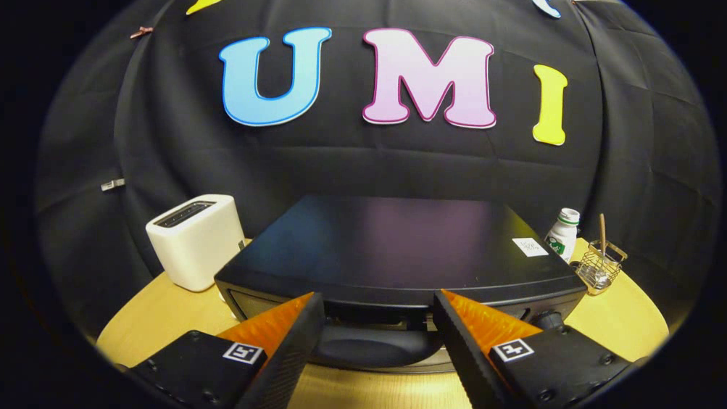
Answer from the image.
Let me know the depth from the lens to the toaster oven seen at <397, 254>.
Approximately 202 millimeters.

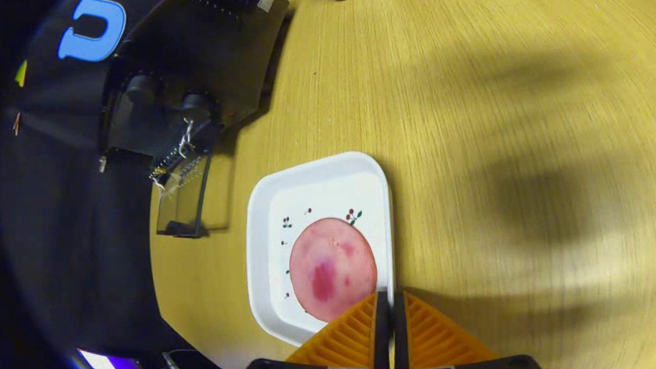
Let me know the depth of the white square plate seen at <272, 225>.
Approximately 253 millimeters.

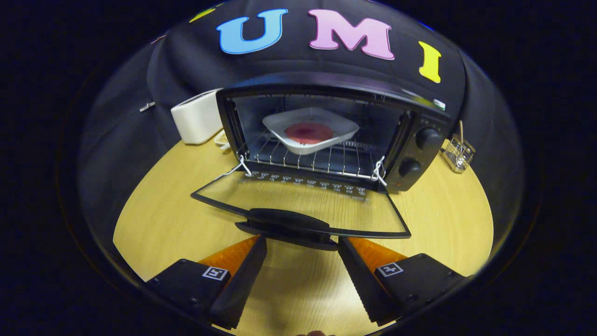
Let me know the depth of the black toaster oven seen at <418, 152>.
Approximately 183 millimeters.

